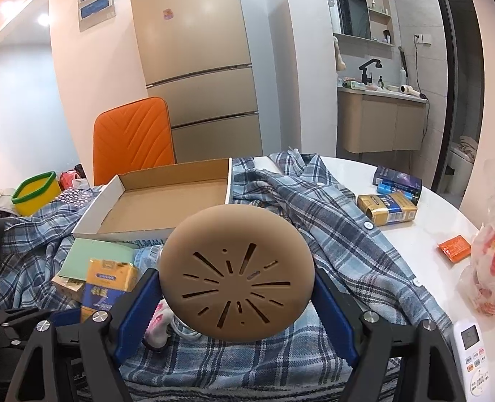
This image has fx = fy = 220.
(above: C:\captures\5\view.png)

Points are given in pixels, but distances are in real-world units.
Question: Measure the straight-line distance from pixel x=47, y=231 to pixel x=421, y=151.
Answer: ~87.6 inches

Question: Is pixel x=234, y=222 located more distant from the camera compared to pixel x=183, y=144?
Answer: No

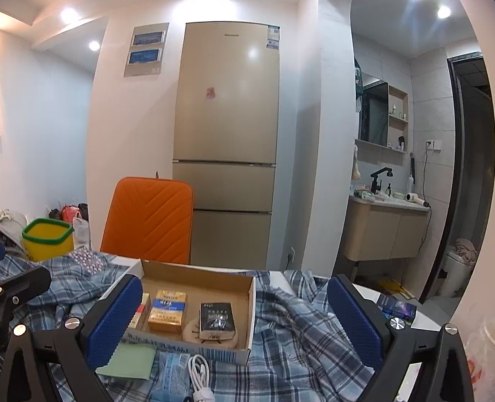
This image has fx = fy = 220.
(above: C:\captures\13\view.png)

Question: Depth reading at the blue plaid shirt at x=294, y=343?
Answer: ~10.9 inches

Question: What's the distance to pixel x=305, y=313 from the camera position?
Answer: ~12.6 inches

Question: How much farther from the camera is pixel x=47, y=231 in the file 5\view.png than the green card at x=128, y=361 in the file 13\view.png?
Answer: 3.2 inches

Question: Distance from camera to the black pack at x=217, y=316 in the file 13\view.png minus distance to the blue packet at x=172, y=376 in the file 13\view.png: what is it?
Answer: ~4.1 inches

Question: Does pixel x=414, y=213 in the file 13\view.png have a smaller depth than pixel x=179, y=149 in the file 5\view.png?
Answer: No

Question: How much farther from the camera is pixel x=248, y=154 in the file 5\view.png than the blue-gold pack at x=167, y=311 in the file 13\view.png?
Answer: 33.2 inches

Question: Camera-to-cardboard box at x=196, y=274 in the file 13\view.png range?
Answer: ~16.0 inches

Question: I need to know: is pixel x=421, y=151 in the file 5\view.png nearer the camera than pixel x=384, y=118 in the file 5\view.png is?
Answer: No

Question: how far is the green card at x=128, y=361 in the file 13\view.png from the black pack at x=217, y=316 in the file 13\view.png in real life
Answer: ~5.6 inches

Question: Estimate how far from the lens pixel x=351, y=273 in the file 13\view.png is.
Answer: ~68.9 inches

